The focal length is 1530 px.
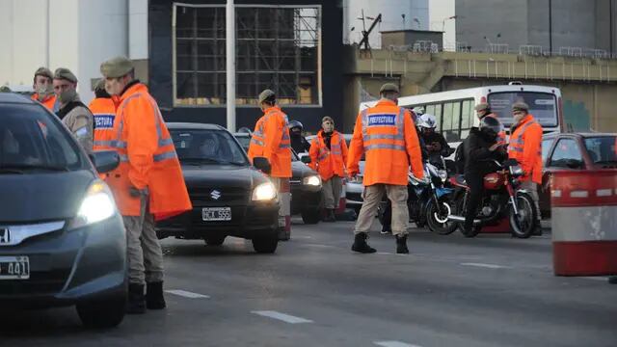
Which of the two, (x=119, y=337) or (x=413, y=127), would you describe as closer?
(x=119, y=337)

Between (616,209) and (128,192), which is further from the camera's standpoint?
(616,209)

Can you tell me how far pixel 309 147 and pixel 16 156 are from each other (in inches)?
731

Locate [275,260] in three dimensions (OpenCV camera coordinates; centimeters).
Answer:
(-34, 89, 1554)

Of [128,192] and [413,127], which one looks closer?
[128,192]

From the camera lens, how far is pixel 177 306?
10.9 meters

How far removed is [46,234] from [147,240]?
2.01 m

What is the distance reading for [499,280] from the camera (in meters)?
12.9

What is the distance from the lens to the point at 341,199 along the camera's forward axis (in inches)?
1075

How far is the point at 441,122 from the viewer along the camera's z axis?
4238 centimetres

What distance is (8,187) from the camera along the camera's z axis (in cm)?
880

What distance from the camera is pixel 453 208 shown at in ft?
67.5

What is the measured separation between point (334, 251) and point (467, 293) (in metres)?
5.54

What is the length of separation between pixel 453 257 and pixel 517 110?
5.30 m

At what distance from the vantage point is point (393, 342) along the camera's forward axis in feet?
28.6

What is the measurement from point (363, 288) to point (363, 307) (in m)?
1.51

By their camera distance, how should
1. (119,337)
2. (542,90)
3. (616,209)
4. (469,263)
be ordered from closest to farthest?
1. (119,337)
2. (616,209)
3. (469,263)
4. (542,90)

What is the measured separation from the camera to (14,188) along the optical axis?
8.80 metres

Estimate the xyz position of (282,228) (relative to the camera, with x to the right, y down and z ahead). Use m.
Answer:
(-0.33, 0.71, 19.48)

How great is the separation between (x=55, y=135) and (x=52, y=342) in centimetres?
155

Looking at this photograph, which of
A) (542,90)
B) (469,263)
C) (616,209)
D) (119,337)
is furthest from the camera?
(542,90)

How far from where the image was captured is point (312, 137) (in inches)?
1165

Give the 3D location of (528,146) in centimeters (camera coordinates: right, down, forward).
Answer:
(295, -37, 2044)
